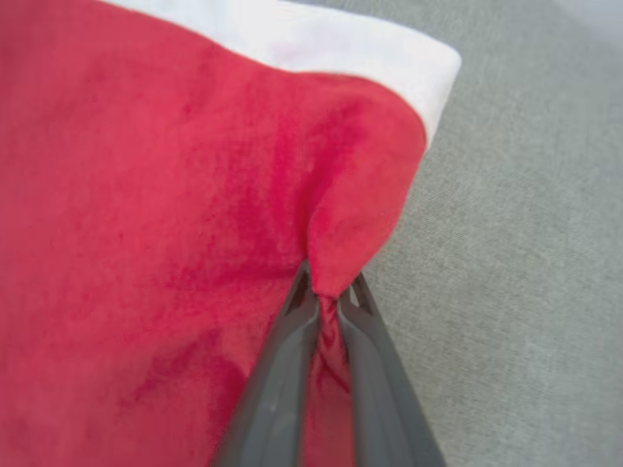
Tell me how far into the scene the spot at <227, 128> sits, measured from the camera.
14.1 cm
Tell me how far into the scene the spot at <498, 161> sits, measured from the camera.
15.1 cm
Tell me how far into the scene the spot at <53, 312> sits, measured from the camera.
11.9 cm
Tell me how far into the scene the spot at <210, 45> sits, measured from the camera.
15.0 cm
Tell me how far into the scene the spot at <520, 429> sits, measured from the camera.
12.9 cm
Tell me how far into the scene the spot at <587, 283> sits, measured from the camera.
14.5 cm
